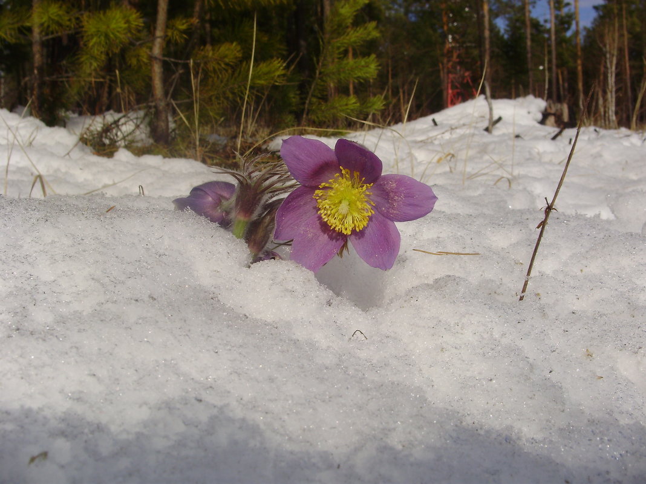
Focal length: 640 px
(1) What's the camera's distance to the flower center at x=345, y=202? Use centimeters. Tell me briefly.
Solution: Roughly 25.3 centimetres from the viewpoint.
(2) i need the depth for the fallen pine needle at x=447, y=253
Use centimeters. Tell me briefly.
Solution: I'd estimate 28.7 centimetres.
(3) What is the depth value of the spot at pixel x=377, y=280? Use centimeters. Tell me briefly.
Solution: Its depth is about 28.0 centimetres.
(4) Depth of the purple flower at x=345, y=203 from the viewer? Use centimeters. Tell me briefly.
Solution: Looks like 25.3 centimetres.
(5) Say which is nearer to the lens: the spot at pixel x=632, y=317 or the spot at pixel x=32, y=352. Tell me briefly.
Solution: The spot at pixel x=32, y=352, I think.
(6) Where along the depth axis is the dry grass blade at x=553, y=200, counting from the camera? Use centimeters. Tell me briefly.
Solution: I'd say 26.5 centimetres.
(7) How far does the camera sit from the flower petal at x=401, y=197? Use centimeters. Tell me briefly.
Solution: The camera is 25.7 centimetres from the flower petal at x=401, y=197.
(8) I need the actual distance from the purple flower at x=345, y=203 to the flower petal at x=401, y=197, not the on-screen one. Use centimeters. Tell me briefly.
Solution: Estimated: 2.3 centimetres.
